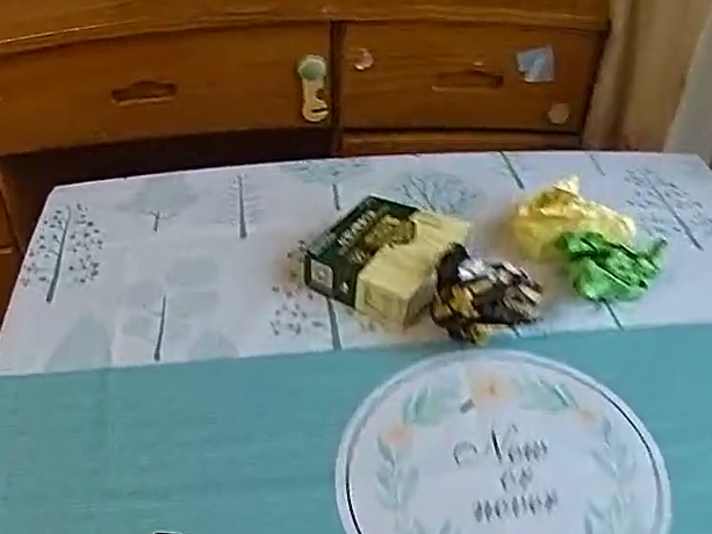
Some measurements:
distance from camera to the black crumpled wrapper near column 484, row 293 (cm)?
48
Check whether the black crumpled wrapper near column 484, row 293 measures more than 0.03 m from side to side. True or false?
True
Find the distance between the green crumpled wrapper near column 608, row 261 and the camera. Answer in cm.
53
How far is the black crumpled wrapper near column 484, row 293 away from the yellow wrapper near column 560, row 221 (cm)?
11
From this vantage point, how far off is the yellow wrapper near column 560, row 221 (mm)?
549
